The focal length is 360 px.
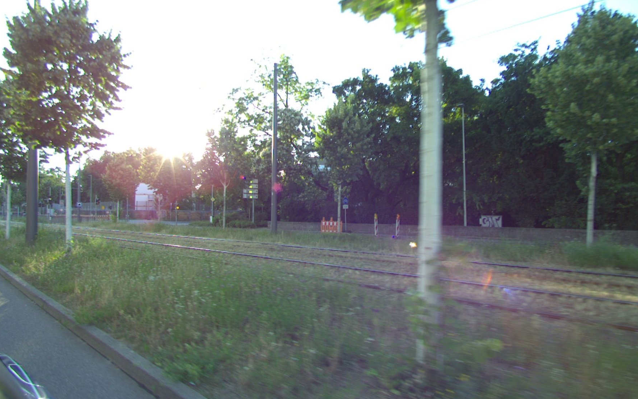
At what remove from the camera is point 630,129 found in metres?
9.81

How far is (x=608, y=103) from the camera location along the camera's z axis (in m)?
10.4

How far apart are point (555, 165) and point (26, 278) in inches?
988

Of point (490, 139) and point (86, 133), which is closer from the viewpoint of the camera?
point (86, 133)

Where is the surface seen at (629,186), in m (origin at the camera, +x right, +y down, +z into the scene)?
(16.46, -0.65, 19.18)

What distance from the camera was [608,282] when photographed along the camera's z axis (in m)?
6.83

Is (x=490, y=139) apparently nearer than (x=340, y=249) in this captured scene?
No

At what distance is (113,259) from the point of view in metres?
9.06

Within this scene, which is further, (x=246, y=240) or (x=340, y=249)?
(x=246, y=240)

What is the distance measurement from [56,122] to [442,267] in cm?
996

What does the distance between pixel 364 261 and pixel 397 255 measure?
1802mm

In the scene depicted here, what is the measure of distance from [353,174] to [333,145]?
192 cm

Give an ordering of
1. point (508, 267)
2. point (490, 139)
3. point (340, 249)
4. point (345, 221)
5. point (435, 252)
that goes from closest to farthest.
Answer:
1. point (508, 267)
2. point (435, 252)
3. point (340, 249)
4. point (490, 139)
5. point (345, 221)

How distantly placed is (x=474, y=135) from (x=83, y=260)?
2587 cm

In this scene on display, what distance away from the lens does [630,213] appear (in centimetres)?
1961

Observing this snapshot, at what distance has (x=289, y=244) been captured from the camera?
15485mm

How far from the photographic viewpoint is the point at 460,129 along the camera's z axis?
28.7 m

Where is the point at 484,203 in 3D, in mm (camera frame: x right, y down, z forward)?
(11385, 239, 24902)

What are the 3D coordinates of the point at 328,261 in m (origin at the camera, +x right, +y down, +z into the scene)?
(0.27, 1.64, 9.79)

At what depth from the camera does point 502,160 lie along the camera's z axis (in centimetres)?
2349

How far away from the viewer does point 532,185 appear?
21.4 m

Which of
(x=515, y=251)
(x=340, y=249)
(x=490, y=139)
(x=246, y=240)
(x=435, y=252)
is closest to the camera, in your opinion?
(x=515, y=251)

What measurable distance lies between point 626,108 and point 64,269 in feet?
46.4
